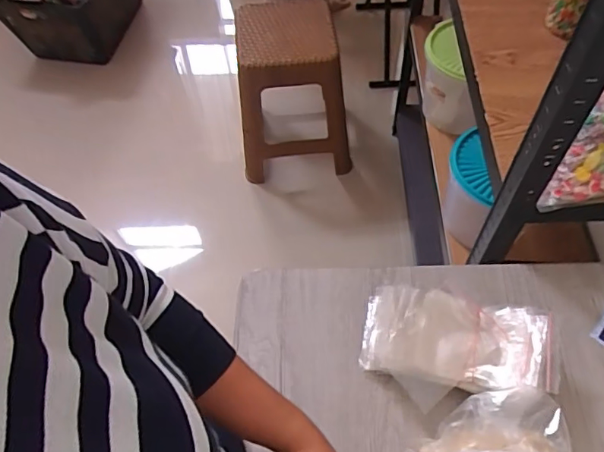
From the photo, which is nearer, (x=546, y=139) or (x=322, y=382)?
(x=546, y=139)

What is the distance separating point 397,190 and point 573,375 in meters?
1.200

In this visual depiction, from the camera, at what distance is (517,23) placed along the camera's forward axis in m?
0.858

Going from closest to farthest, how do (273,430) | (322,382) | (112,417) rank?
(112,417) < (273,430) < (322,382)

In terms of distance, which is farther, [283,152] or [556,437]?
[283,152]

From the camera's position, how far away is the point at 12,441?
21.4cm

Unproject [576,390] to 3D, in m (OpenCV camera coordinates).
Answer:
(0.352, 0.211, 0.627)

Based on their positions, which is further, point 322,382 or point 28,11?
point 28,11

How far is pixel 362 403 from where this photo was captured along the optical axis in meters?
0.635

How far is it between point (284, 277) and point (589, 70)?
1.510 feet

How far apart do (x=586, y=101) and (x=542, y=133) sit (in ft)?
0.222

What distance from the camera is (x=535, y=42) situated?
0.834 meters

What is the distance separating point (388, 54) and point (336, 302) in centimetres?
186.3

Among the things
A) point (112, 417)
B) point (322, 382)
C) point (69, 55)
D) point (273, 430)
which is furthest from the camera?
point (69, 55)

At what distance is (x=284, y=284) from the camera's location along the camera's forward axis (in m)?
0.727

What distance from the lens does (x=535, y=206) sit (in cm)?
65.8

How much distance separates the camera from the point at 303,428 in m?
0.478

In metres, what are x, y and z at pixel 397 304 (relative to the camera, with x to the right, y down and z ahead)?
(0.121, 0.098, 0.629)

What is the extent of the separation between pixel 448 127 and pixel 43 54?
161.1 centimetres

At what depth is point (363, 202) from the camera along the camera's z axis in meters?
1.796

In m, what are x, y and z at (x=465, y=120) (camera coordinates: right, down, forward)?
(0.397, -0.257, 1.196)

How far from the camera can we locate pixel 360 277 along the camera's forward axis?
0.723 meters

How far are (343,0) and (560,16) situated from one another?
4.481 ft
